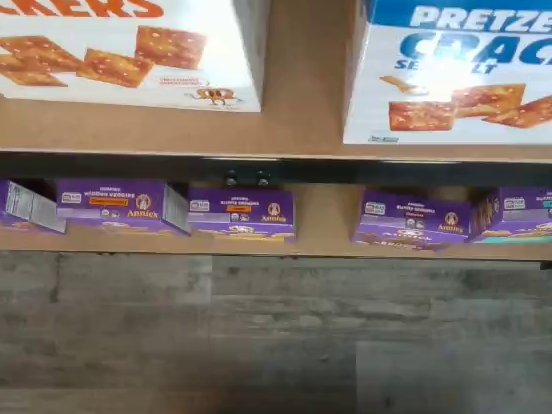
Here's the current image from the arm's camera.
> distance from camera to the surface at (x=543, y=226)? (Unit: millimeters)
792
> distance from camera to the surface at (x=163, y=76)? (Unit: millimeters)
279
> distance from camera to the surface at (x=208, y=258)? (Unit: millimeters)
1042
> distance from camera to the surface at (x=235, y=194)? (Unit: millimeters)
784
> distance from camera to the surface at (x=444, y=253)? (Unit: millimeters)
982
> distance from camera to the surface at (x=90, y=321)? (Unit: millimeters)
1037
